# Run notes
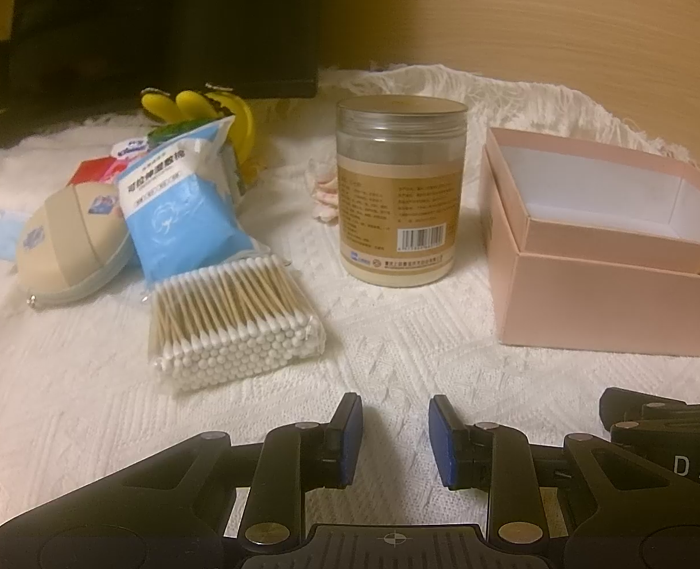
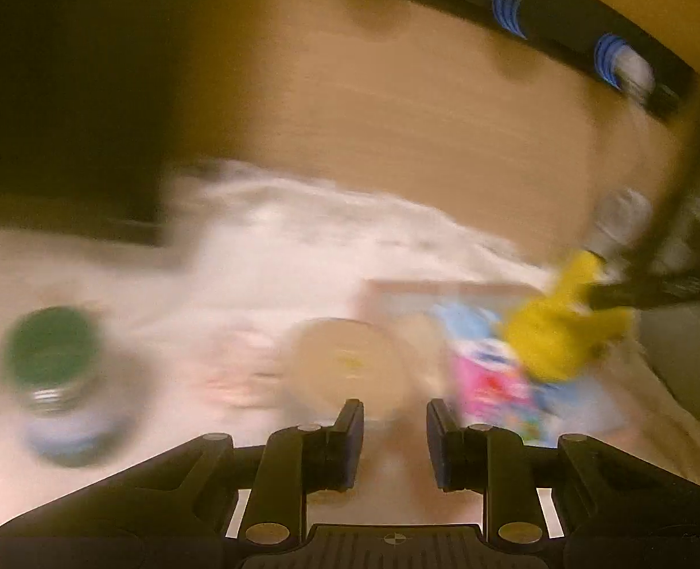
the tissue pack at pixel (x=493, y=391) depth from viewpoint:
12 inches
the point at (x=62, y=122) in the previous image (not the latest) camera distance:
22 inches
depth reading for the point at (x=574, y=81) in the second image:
15 inches
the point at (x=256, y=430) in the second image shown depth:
11 inches
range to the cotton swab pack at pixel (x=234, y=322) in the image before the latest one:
7 inches
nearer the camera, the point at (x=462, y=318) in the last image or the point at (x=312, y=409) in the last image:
the point at (x=312, y=409) in the last image
